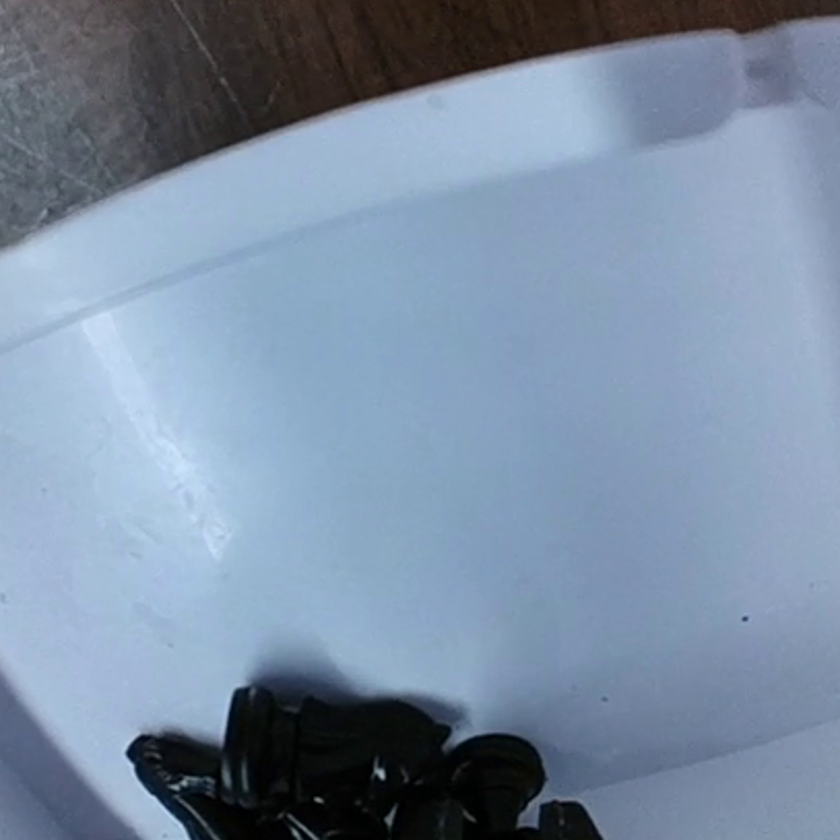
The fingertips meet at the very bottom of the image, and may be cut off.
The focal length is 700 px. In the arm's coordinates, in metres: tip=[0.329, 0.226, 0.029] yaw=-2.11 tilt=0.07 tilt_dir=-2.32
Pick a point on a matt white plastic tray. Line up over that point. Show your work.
Matt white plastic tray: pixel (599, 403)
Spot straight below the gripper: (501, 836)
Offset right in the image ≈ 0.012 m
Offset up in the image ≈ 0.061 m
Image right, in the arm's axes = (cos(yaw), sin(yaw)) = (cos(-2.11), sin(-2.11)) = (-0.513, -0.858)
Image up, in the arm's axes = (-sin(yaw), cos(yaw)) = (0.858, -0.513)
Move = offset right × image right + offset up × image up = 0.012 × (-0.513, -0.858) + 0.061 × (0.858, -0.513) = (0.046, -0.042) m
Goal = tip + move = (0.329, 0.226) + (0.046, -0.042) = (0.375, 0.184) m
Length of the move = √(0.046² + (-0.042)²) = 0.062 m
Lined up to begin with (within 0.02 m)? 0.062 ≥ 0.02, so no
